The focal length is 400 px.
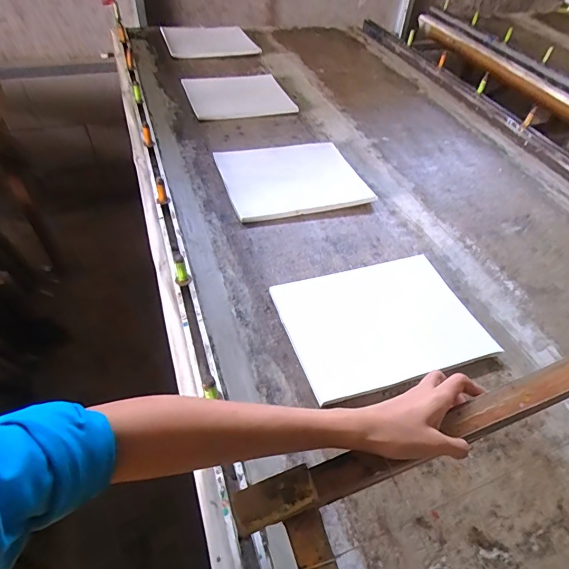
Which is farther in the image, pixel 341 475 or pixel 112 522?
pixel 112 522

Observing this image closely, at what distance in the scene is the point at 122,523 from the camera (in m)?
1.12

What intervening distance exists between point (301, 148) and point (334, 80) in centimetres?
43.9

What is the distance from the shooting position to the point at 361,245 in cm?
70.2

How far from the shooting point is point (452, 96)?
3.830 ft

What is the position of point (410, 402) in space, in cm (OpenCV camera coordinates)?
(11.0, 10.4, 34.8)

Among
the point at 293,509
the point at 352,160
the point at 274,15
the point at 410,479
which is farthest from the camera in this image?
the point at 274,15

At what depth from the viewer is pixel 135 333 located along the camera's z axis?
174.7cm

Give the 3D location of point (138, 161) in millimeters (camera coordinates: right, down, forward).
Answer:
(-299, -251, 831)

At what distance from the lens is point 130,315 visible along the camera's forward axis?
69.94 inches

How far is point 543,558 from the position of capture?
0.40 meters

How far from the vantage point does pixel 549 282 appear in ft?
2.22

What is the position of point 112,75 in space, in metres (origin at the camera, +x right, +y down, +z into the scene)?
(-0.685, -0.830, 1.624)

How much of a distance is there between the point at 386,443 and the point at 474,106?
43.44 inches

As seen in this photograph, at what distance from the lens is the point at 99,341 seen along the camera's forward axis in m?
1.65

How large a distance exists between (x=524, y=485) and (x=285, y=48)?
1515mm

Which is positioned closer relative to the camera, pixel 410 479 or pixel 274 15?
pixel 410 479

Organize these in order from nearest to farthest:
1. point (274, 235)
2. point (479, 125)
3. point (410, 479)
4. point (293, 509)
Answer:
point (293, 509), point (410, 479), point (274, 235), point (479, 125)

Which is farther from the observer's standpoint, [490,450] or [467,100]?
[467,100]

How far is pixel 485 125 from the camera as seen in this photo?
3.502 feet

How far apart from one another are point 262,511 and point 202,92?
100.2 cm

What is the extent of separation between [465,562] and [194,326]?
39.2cm

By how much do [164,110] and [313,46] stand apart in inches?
25.43
